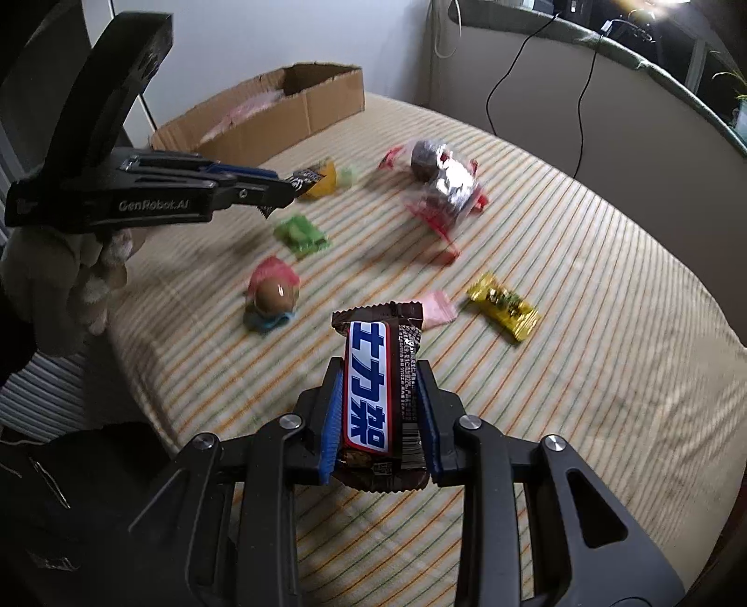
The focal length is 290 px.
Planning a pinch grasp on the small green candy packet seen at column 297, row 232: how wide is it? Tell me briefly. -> Maybe 24 mm.
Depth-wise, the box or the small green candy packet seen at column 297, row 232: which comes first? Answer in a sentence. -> The small green candy packet is closer to the camera.
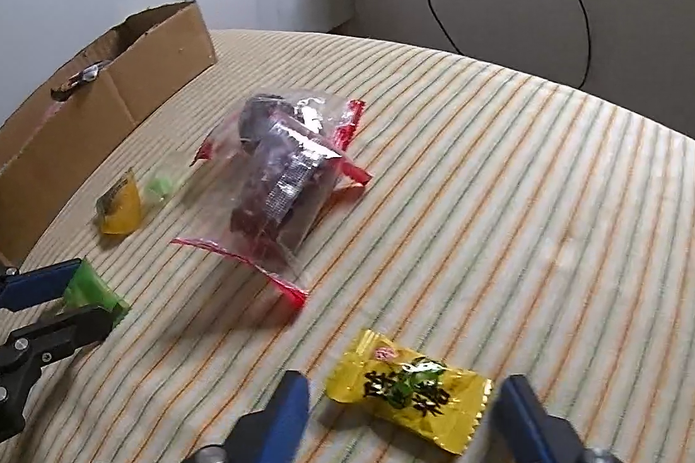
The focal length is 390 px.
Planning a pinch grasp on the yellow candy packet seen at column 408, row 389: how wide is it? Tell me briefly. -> Maybe 23 mm.
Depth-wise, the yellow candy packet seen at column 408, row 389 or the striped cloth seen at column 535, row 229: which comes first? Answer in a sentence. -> The yellow candy packet is closer to the camera.
